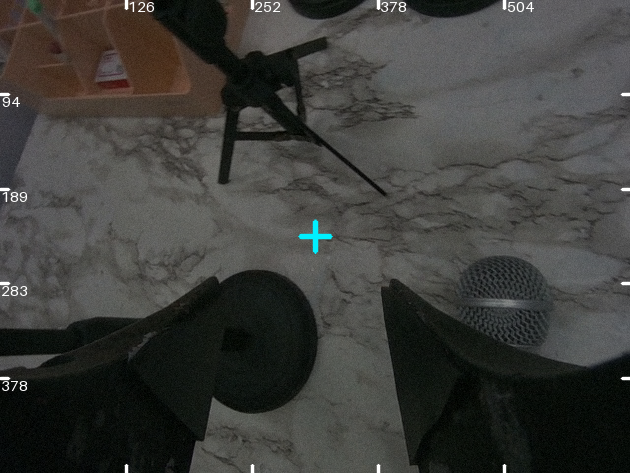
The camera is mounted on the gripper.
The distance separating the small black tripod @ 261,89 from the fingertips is 15 centimetres.
